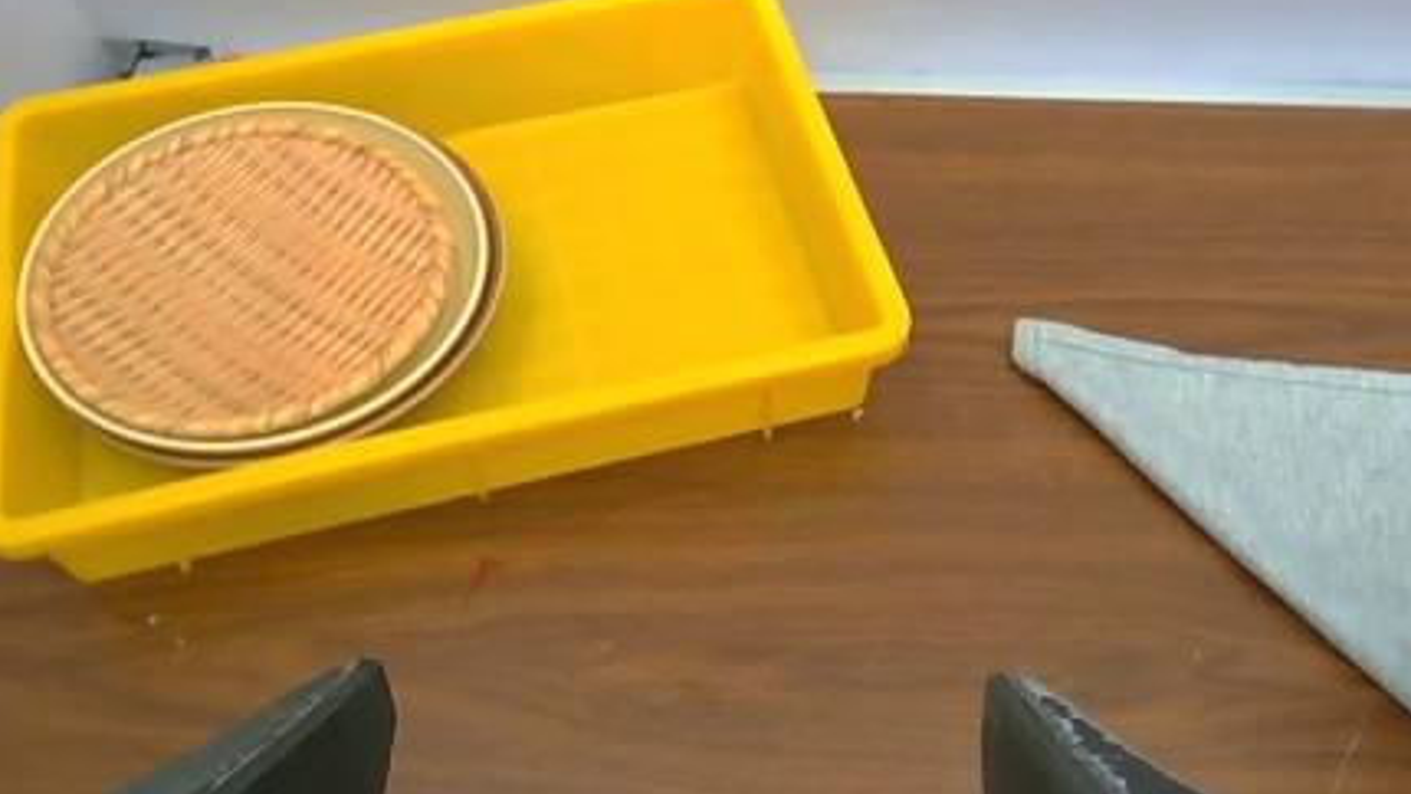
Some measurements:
Question: Let's figure out how wide the round brown woven disc at (231, 283) is. A rough figure will do. Reply in plain English.
Answer: Looks like 0.18 m.

Question: What is the distance between the round brown woven disc at (231, 283) and the grey napkin at (1399, 500), measured point to point? A rough figure will do. Reply in plain English.
Answer: They're about 0.52 m apart.

